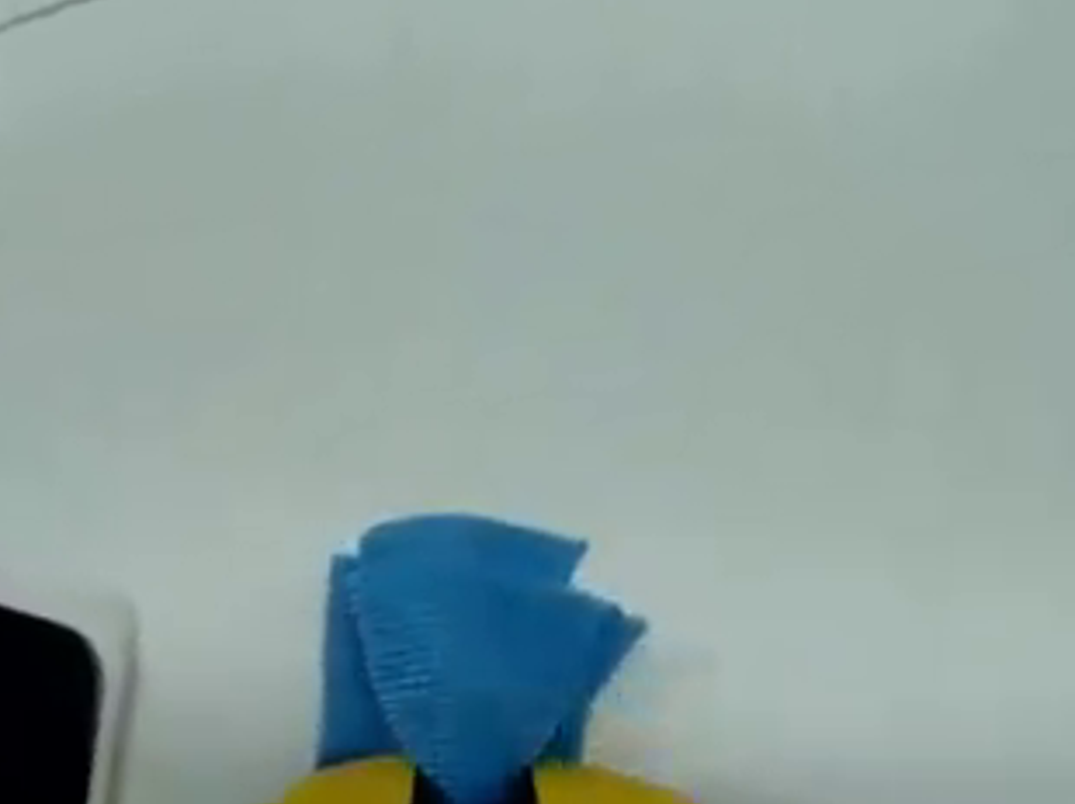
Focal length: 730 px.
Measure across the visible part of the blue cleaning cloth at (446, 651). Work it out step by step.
Real size ≈ 4.5 cm
Endpoints: (329, 608), (592, 705)
Size in pixels = √((592 − 329)² + (705 − 608)²) = 280 px
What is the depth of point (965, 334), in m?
0.17
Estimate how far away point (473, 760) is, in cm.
9.7
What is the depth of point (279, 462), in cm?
19.4
